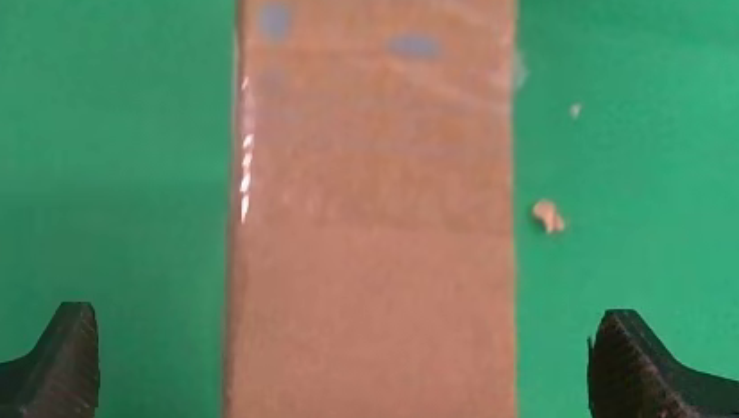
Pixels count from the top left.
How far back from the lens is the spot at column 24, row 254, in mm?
361
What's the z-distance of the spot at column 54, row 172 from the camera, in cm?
37.3
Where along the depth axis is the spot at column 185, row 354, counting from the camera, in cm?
35.4
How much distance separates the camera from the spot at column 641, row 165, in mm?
405
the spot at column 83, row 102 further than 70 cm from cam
No
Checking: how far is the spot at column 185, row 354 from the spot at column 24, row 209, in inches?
4.2
